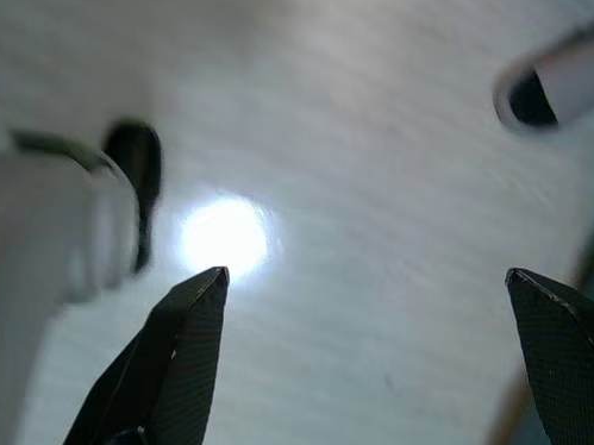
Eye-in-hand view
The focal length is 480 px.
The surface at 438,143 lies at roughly 63 cm from the camera.
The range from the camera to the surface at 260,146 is 61 cm.
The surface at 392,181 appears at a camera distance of 63 cm.
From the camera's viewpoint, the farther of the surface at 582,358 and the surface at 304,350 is the surface at 304,350.
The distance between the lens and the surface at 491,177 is 65 cm.
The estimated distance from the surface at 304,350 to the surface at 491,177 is 35 cm.
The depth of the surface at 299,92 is 60 cm.
